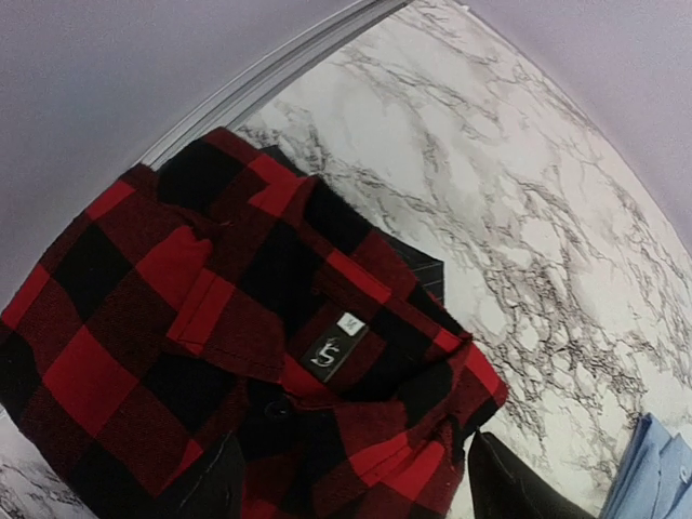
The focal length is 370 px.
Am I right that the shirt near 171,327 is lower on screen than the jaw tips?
no
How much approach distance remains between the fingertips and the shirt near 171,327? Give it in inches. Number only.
2.6
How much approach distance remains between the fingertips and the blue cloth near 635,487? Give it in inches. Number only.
3.6
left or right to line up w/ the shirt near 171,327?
left
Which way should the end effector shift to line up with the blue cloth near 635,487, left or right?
right
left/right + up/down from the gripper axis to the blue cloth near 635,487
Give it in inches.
right by 13.2 / down by 10.7
